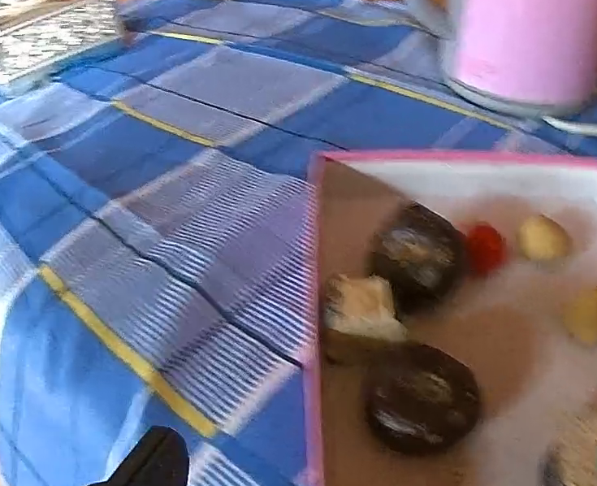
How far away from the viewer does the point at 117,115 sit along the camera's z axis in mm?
431

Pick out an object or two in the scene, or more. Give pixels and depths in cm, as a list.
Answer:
- tissue box (49,29): 49.9 cm
- pale-topped cylinder (579,477): 13.2 cm
- small red fruit (484,236): 23.2 cm

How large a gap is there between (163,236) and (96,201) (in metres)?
0.07

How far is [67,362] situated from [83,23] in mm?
461

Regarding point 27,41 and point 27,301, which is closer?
point 27,301

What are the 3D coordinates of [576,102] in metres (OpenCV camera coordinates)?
(0.230, -0.125, 0.366)

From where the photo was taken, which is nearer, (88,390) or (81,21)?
(88,390)

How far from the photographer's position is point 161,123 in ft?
1.34

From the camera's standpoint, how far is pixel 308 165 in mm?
336

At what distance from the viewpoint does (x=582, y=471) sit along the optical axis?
0.13m

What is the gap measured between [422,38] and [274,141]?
265mm

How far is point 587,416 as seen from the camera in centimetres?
14.6

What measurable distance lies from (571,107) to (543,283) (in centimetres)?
21.8

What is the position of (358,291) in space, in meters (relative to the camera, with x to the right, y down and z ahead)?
(0.024, 0.019, 0.198)

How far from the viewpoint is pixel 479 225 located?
0.24 m

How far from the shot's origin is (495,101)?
0.38 meters

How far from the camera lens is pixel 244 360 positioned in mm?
214
